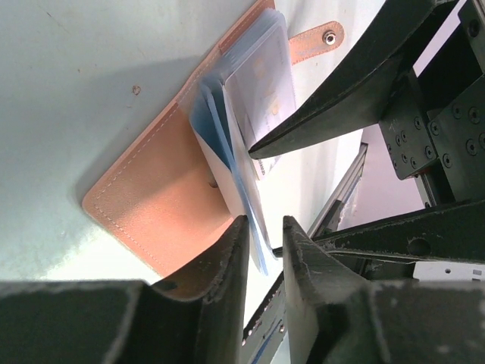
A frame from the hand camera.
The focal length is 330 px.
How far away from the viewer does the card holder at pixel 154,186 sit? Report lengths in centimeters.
15.4

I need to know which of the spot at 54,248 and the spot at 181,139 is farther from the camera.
spot at 181,139

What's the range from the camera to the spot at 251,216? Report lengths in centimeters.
16.1

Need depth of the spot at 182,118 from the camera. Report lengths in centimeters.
16.0

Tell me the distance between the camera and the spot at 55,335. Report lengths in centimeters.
3.2

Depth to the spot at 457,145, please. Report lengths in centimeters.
12.3

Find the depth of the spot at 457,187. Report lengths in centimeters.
12.9

